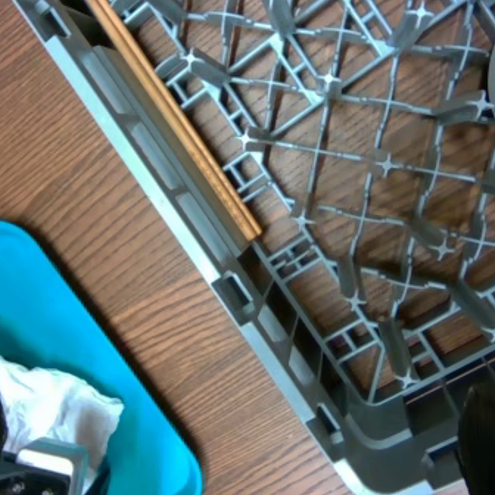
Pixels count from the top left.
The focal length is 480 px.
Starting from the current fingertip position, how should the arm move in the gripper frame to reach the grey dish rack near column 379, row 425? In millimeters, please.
right 99, down 177, forward 166
